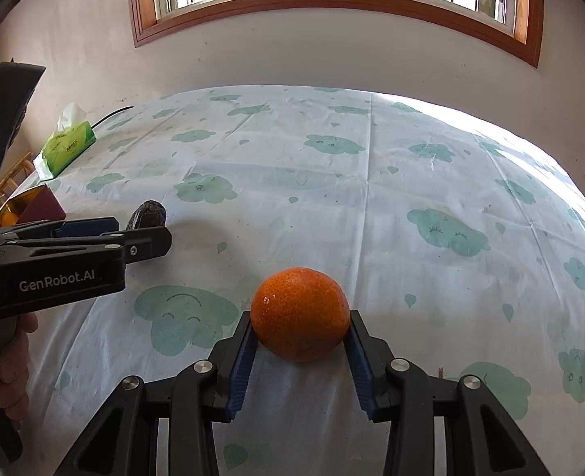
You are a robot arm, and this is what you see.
If I'm looking through this camera, how far away is point x=228, y=463? Round it. Tell me briefly.
Answer:
7 cm.
If I'm looking through this camera, how far away is point x=375, y=246? Round it. Tell me briefly.
Answer:
16 cm.
If I'm looking through this camera, how far away is point x=275, y=394? Round it. Tell me briefly.
Answer:
10 cm.
If I'm looking through this camera, how far away is point x=340, y=417? Round it. Tell me briefly.
Answer:
9 cm.
If I'm looking through this camera, how far away is point x=263, y=68? Round it. Tell me briefly.
Answer:
72 cm.
If I'm looking through this camera, how far away is point x=468, y=183? Round it. Tell me briefly.
Answer:
21 cm.
